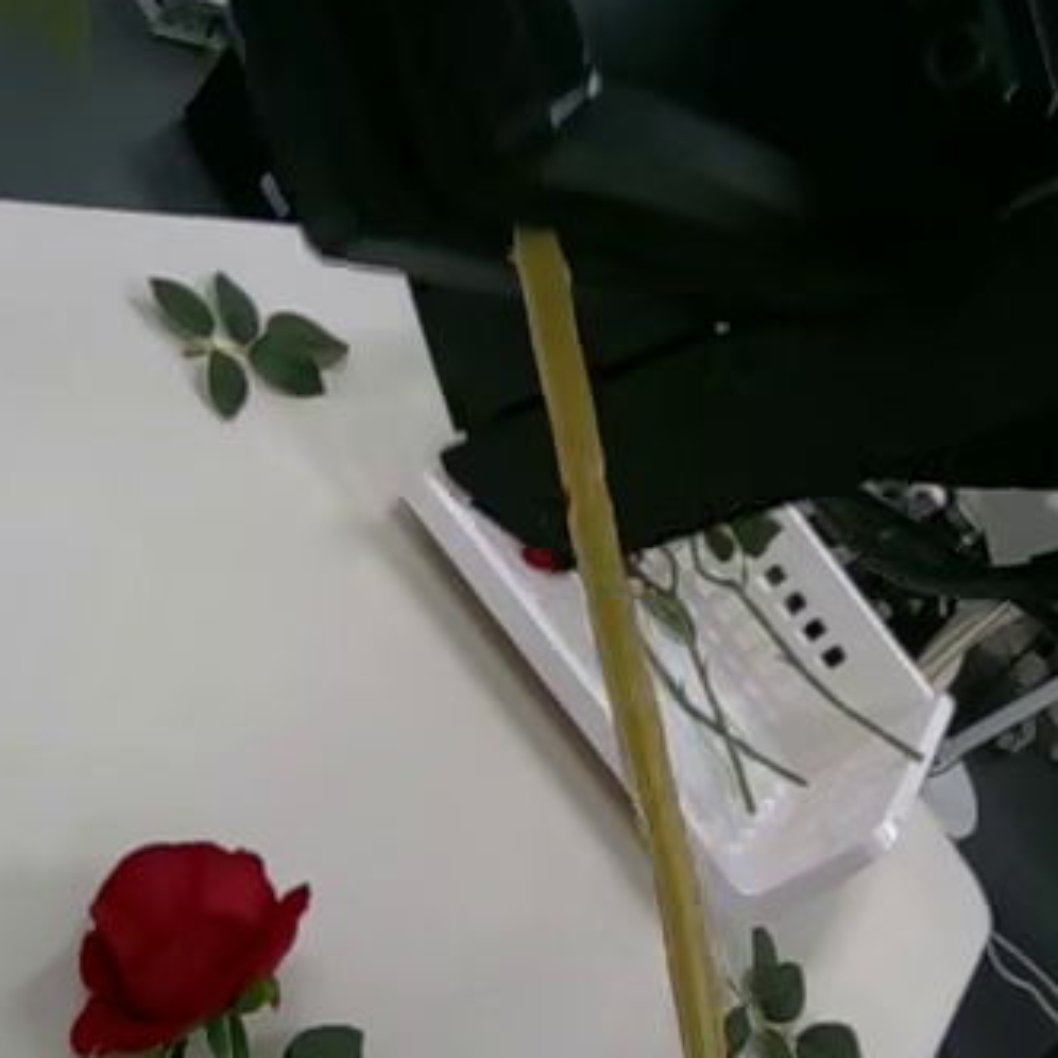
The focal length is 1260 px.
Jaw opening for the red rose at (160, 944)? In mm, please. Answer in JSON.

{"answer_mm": 78}

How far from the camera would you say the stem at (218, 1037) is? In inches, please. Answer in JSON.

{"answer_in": 18}

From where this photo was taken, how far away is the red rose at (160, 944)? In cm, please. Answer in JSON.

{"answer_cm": 43}

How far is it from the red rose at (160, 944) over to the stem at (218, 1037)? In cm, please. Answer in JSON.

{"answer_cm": 5}

